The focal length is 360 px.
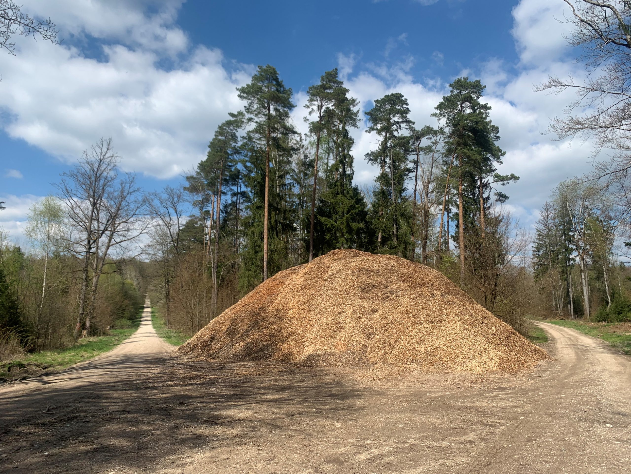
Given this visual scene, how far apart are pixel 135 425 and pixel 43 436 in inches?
39.2

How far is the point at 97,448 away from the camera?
3.97 metres

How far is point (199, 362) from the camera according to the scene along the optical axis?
11180mm

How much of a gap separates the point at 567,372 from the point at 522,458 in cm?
669

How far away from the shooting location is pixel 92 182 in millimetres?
20984

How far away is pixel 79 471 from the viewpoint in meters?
3.39

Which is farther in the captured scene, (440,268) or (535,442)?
(440,268)

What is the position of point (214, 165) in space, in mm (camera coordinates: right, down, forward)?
(-7757, -5508, 27906)

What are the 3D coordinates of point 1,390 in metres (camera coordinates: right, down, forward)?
(-6.06, 2.96, 7.03)

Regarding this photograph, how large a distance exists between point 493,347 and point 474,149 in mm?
14548

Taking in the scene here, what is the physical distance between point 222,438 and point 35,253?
24.3m

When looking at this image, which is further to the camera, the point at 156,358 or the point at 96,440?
the point at 156,358

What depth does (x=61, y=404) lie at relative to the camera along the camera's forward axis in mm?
5762

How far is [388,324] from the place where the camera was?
36.8 ft

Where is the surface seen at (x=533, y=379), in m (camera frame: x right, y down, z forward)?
(4.96, 3.23, 8.28)

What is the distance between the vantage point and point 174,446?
13.3ft

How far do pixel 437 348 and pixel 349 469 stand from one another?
7268 millimetres

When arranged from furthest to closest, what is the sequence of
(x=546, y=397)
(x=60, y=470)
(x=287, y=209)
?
(x=287, y=209) → (x=546, y=397) → (x=60, y=470)

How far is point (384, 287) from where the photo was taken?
42.8 ft

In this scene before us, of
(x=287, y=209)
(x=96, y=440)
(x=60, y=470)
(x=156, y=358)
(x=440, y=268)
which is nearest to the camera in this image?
(x=60, y=470)

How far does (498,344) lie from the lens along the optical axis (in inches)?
405

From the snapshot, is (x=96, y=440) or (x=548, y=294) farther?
(x=548, y=294)

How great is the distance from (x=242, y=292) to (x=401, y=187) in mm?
13651
